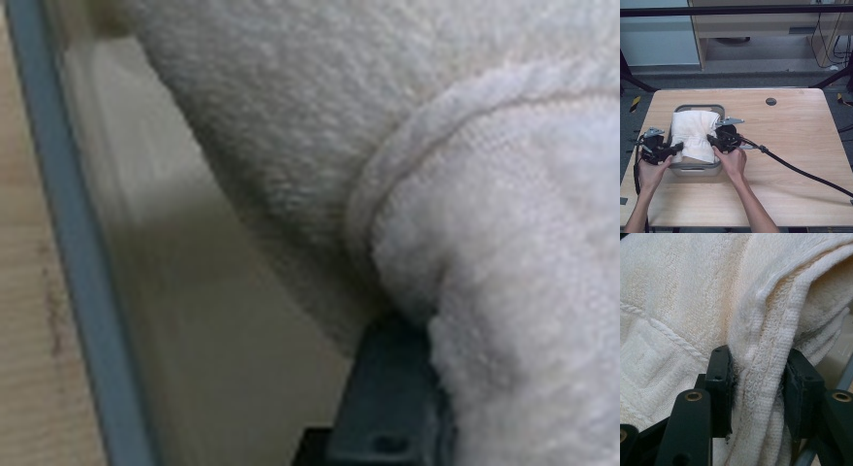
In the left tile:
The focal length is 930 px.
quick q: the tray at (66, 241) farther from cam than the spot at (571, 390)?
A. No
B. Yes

B.

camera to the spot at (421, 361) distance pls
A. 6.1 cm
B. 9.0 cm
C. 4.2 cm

B.

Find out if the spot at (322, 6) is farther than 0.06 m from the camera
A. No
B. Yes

B.

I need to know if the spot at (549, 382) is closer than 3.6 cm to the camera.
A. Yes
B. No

B.

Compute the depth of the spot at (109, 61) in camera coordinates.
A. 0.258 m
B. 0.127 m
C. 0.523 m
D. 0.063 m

A.

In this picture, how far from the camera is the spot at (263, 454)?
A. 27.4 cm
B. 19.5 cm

B.

